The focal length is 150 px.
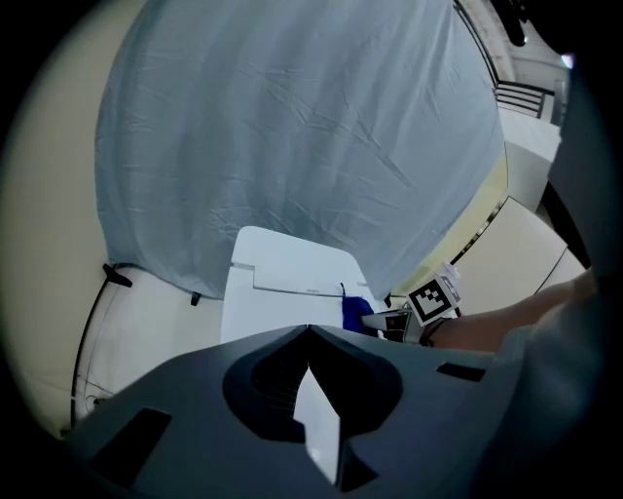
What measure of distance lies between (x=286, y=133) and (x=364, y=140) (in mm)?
245

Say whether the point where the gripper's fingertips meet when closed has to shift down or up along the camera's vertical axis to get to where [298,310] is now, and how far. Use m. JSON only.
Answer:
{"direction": "down", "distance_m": 0.071}

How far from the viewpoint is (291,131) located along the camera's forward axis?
346 millimetres

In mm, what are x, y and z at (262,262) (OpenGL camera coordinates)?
(-110, -33, -313)

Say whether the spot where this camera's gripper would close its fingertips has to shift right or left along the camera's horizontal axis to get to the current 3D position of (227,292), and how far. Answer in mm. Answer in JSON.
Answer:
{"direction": "left", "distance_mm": 155}

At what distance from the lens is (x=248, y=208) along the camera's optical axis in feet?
1.501

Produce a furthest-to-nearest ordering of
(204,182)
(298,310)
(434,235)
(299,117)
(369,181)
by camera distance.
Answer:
1. (434,235)
2. (369,181)
3. (204,182)
4. (299,117)
5. (298,310)

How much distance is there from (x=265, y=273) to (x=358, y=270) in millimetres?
326

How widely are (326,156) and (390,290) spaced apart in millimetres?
1243

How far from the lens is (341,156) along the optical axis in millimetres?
417

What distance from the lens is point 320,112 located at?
12.81 inches

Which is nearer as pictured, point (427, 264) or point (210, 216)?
point (210, 216)

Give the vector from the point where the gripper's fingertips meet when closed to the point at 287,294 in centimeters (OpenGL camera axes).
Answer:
(-5.8, -4.3, -17.9)

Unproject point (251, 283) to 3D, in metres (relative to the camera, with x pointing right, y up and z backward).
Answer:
(-0.117, -0.068, -0.266)

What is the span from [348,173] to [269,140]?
0.895 ft

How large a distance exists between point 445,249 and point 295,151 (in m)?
1.577

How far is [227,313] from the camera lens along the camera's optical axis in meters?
0.203

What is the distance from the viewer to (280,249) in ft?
1.227

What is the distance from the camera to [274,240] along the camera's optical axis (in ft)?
1.260

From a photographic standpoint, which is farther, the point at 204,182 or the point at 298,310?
the point at 204,182

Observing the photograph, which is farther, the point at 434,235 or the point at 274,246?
the point at 434,235

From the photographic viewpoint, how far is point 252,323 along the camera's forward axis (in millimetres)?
213

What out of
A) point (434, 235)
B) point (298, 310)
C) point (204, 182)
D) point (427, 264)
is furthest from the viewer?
point (427, 264)

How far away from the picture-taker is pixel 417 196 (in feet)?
1.968

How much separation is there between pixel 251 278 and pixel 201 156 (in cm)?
38.9

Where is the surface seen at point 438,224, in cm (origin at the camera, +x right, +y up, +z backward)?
(85.9, 15.6, -81.4)

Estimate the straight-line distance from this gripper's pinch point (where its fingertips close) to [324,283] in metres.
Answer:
0.260
